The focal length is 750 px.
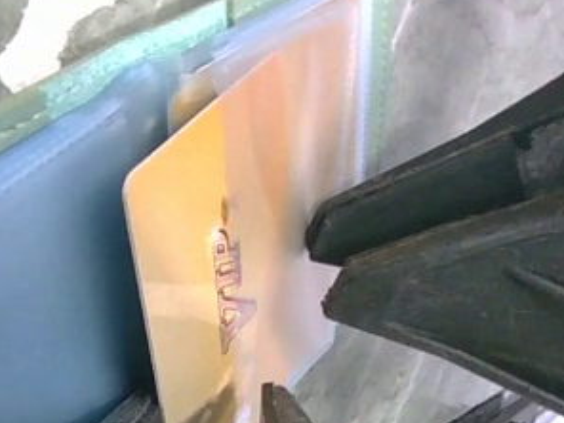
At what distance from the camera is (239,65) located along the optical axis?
0.451ft

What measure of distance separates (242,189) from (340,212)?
0.035 metres

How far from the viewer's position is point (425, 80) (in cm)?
23.4

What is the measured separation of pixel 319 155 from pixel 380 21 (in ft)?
0.136

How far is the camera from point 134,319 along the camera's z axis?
0.131 meters

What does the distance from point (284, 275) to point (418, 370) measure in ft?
0.493

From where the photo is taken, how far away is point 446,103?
9.95 inches

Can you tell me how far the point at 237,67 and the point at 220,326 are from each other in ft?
0.158

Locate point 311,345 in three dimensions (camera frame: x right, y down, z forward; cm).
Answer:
(0.8, 3.6, 19.6)

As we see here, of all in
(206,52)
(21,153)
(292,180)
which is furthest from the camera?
(292,180)

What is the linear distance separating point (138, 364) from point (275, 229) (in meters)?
0.042

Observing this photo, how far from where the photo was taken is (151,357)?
0.126 metres

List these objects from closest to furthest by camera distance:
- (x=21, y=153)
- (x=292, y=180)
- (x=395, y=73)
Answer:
(x=21, y=153) < (x=292, y=180) < (x=395, y=73)

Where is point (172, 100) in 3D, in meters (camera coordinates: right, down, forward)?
(-0.018, -0.018, 0.127)

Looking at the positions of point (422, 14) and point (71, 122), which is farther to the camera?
point (422, 14)

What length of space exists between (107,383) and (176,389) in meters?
0.013

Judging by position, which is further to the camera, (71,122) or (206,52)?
(206,52)

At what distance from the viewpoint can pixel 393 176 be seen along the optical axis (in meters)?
0.171

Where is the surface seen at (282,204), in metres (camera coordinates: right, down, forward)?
(0.000, -0.001, 0.159)

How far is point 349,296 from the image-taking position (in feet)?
0.491

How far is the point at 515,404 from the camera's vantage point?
0.469 metres

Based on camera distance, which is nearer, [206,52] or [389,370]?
[206,52]

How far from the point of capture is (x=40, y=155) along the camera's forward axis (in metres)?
0.107
